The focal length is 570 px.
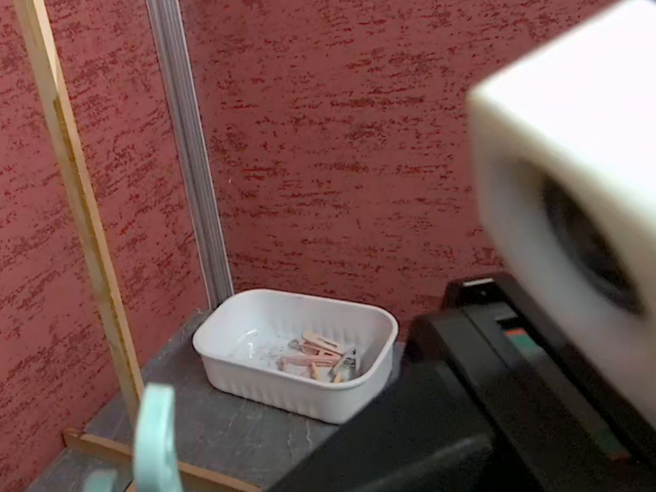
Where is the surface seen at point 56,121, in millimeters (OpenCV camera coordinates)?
(-233, -102, 457)

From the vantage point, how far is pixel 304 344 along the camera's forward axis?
82.7 cm

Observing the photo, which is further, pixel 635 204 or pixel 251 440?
pixel 251 440

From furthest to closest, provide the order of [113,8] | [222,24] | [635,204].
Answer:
[222,24] > [113,8] > [635,204]

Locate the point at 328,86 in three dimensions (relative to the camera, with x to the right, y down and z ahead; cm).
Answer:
(-0.7, -19.5, 78.2)

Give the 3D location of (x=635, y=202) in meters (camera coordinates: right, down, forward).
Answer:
(0.025, -0.004, 0.060)

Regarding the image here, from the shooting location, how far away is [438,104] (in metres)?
0.746

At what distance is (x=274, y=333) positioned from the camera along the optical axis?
2.806 ft

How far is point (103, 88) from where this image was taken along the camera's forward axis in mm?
712

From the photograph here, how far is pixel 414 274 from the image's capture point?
853mm

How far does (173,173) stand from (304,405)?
383mm

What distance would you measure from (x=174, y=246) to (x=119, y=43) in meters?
0.304

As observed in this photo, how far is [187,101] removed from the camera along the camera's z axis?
2.786 feet

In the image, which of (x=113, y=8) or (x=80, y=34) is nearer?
(x=80, y=34)

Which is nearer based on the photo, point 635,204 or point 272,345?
point 635,204

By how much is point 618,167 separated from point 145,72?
2.675 feet

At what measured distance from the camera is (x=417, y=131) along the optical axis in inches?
30.20

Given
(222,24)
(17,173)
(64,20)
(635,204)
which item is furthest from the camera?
(222,24)

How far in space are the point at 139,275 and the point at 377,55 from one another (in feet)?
1.381

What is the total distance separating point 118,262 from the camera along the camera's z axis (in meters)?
0.762

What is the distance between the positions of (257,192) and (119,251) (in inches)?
9.29

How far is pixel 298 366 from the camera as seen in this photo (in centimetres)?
80.4

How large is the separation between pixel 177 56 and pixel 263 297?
1.172 ft
